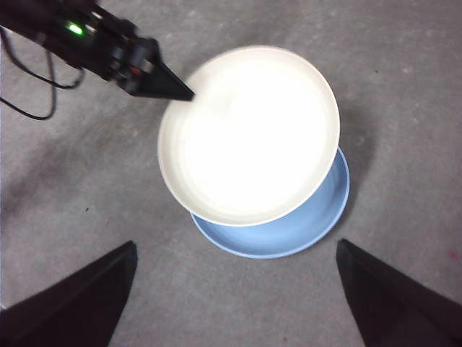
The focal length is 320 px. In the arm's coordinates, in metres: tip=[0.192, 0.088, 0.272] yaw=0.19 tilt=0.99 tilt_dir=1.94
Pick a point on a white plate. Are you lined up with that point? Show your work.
White plate: at (249, 133)
Where the gripper would land if lowered vertically: (301, 341)
Gap right in the image ≈ -0.029 m
Gap up in the image ≈ 0.201 m
Image right, in the arm's axes = (cos(yaw), sin(yaw)) = (cos(0.19), sin(0.19)) = (0.982, 0.189)
Image up, in the arm's axes = (-sin(yaw), cos(yaw)) = (-0.189, 0.982)
Move = gap right · image right + gap up · image up = -0.029 · (0.982, 0.189) + 0.201 · (-0.189, 0.982) = (-0.066, 0.192) m
New position = tip + move = (0.192, 0.088) + (-0.066, 0.192) = (0.126, 0.280) m
Length of the move = √((-0.066)² + 0.192²) = 0.203 m
Lined up (within 0.02 m)? 0.203 ≥ 0.02, so no
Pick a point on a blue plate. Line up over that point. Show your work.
Blue plate: at (289, 234)
Where the gripper would land if lowered vertically: (301, 341)
Gap right in the image ≈ -0.001 m
Gap up in the image ≈ 0.107 m
Image right, in the arm's axes = (cos(yaw), sin(yaw)) = (cos(0.19), sin(0.19)) = (0.982, 0.189)
Image up, in the arm's axes = (-sin(yaw), cos(yaw)) = (-0.189, 0.982)
Move = gap right · image right + gap up · image up = -0.001 · (0.982, 0.189) + 0.107 · (-0.189, 0.982) = (-0.021, 0.105) m
New position = tip + move = (0.192, 0.088) + (-0.021, 0.105) = (0.171, 0.193) m
Length of the move = √((-0.021)² + 0.105²) = 0.107 m
Already lined up (within 0.02 m)? 0.107 ≥ 0.02, so no
